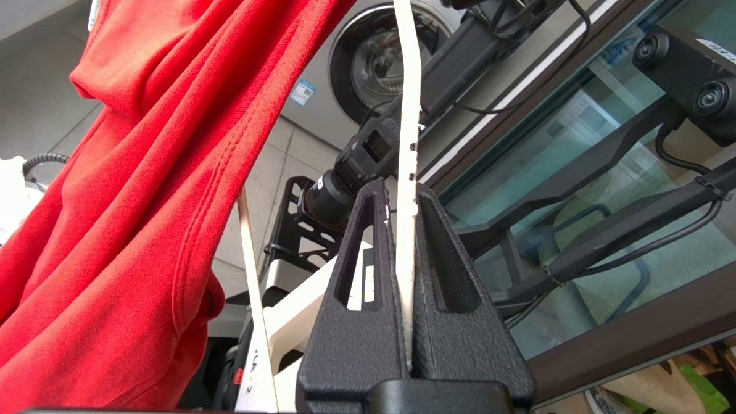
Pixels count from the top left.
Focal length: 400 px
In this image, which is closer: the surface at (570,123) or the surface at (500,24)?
the surface at (500,24)
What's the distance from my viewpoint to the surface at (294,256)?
26.2in
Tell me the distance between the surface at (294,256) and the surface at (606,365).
33.2in
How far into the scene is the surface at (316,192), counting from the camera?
28.7in
